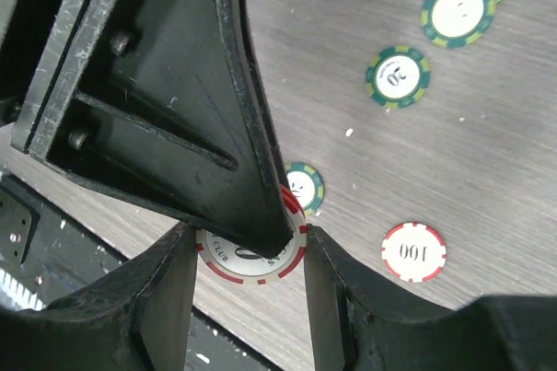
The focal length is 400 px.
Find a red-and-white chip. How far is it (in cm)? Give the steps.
Position in the image: (414, 247)
Edges: (414, 223), (414, 282)
Size in the image = 282 − 223 = 59 px
True size ≈ 4.0 cm
Depth = focal length × true size ÷ size in the image = 400 × 4.0 ÷ 59 = 27.1 cm
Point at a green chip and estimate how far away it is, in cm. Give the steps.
Position in the image: (398, 70)
Edges: (377, 56), (419, 98)
Size in the image = √((419 − 377)² + (98 − 56)²) = 59 px
True size ≈ 3.8 cm
Depth = focal length × true size ÷ size in the image = 400 × 3.8 ÷ 59 = 25.8 cm
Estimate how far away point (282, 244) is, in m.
0.128
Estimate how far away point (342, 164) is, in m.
0.281
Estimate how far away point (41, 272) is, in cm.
42.6
